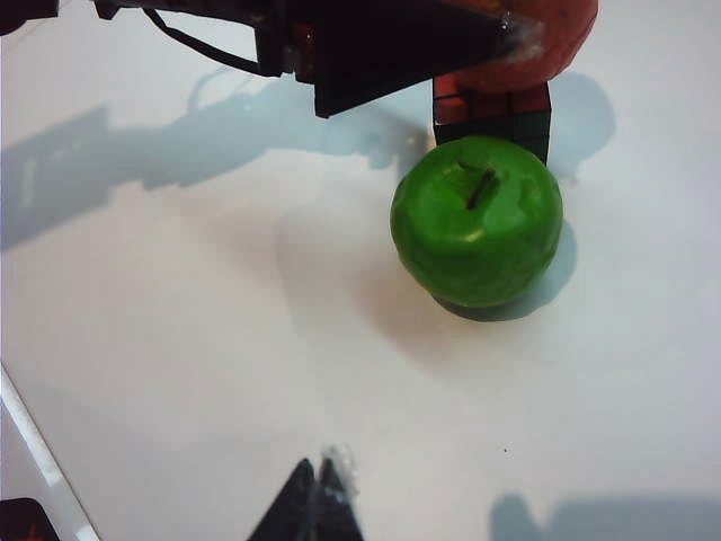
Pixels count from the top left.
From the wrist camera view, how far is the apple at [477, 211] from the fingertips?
15.1 cm
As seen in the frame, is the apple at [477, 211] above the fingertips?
yes
